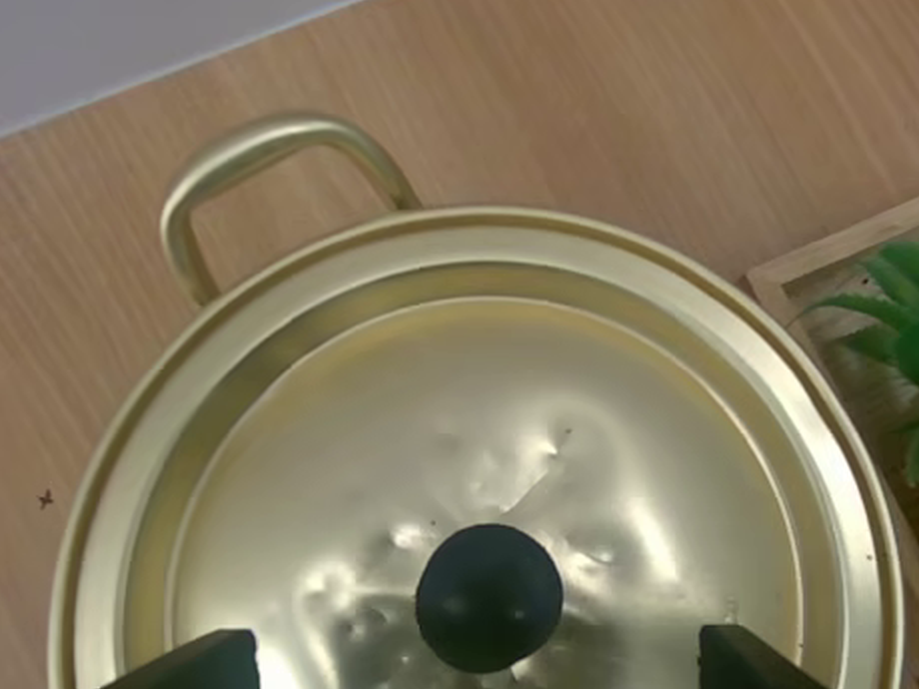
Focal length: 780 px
To fit around the black knob, the fingers should spread three centimetres.
The z-distance from the camera to the black knob is fourteen centimetres.
